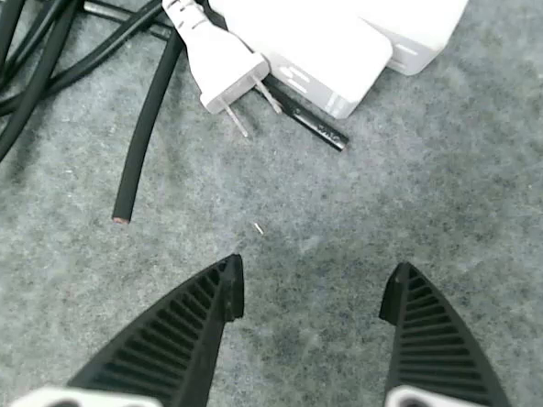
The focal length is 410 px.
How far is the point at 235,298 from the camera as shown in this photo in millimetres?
115

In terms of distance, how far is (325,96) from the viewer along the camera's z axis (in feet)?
0.423

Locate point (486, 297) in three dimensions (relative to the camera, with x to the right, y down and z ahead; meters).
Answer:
(0.072, 0.031, 0.137)

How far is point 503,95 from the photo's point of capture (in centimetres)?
14.5

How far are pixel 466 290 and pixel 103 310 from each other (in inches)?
4.73

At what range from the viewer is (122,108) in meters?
0.144

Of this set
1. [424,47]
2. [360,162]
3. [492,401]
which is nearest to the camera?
[492,401]

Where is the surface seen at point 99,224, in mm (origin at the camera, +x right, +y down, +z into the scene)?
(-58, 7, 140)

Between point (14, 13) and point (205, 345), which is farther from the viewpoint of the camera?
point (14, 13)

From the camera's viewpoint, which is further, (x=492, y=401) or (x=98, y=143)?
(x=98, y=143)

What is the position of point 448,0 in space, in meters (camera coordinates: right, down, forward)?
(0.051, -0.059, 0.119)

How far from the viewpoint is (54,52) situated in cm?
14.1

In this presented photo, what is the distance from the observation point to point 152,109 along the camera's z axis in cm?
13.4

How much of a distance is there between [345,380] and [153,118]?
0.105 metres

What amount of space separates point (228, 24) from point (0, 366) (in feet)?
0.432

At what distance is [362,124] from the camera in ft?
0.471

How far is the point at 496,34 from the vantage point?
147 mm

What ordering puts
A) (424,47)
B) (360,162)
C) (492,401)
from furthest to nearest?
(360,162) → (424,47) → (492,401)

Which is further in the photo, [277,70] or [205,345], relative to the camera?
[277,70]

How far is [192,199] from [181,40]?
0.054 meters

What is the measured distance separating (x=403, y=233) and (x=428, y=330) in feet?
0.158

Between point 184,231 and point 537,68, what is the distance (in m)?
0.137

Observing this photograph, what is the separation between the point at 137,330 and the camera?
0.091 m
